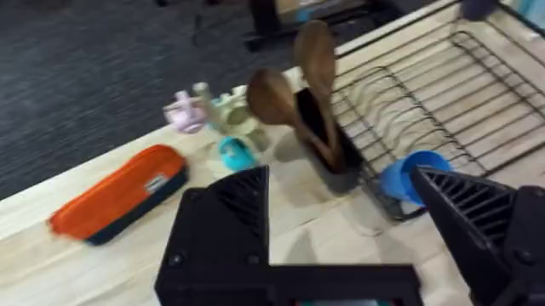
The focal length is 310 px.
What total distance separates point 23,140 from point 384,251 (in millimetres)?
2101

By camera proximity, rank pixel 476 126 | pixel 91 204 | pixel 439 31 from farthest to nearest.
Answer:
1. pixel 439 31
2. pixel 476 126
3. pixel 91 204

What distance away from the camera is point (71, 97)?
191.2 centimetres

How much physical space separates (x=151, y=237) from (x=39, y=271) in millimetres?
204

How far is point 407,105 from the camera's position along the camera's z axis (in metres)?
0.60

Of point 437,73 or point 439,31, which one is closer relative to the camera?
point 437,73

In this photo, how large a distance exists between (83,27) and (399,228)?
2.52 meters

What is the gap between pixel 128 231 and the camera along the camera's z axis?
55.5cm

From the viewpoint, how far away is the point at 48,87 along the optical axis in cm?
197.3

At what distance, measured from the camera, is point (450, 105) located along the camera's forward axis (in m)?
0.59

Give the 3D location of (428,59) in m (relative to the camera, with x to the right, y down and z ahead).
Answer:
(0.330, -0.202, 0.645)

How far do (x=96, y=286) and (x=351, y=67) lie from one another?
63.1 cm

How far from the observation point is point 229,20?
6.620 feet

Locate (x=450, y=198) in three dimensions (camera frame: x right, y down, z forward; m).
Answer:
(0.092, 0.022, 0.158)

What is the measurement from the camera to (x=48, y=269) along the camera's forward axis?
0.54m

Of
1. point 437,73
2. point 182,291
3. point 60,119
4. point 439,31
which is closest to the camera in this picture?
point 182,291

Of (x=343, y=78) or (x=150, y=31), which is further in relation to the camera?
(x=150, y=31)

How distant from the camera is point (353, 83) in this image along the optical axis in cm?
63.8

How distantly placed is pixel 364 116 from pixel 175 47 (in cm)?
170.4

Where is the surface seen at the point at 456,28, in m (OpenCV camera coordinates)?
(0.404, -0.278, 0.674)

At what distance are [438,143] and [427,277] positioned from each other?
9.26 inches

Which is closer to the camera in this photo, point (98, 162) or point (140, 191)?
point (140, 191)

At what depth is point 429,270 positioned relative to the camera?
1.519 feet
